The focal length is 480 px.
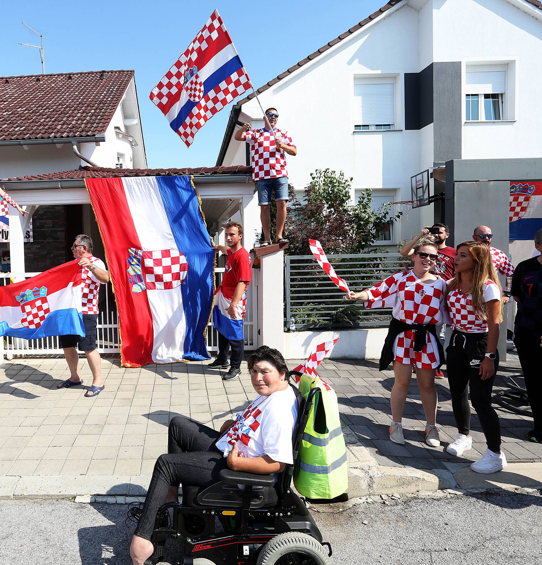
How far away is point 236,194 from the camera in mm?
7586

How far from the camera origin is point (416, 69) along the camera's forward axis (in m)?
13.5

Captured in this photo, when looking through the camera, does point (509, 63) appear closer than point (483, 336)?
No

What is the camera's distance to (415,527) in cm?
327

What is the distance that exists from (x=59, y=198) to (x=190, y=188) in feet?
6.73

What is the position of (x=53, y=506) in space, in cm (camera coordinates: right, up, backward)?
(-157, -162, -351)

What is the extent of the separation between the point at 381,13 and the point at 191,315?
1068cm

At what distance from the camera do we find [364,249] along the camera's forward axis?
10750 mm

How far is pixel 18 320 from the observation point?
19.6 feet

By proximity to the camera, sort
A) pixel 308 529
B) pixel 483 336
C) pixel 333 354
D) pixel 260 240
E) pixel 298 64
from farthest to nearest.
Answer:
pixel 298 64, pixel 260 240, pixel 333 354, pixel 483 336, pixel 308 529

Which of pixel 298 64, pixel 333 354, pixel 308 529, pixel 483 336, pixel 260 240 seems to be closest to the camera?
pixel 308 529

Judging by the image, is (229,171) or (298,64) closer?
(229,171)

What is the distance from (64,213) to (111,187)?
19.9 ft

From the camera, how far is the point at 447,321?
14.2 ft

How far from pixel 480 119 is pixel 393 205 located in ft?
11.2

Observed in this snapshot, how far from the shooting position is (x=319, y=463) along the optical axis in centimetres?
282

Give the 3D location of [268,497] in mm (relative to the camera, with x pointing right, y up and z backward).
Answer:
(-16, -1184, -2664)

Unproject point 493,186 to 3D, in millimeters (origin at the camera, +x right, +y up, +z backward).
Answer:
(3365, 1445, -7305)

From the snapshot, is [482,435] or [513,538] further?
[482,435]

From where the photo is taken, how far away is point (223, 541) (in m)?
2.65

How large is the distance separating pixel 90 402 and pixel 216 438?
3001 millimetres

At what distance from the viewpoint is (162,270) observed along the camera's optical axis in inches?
275

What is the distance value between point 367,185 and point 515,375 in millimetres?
8209
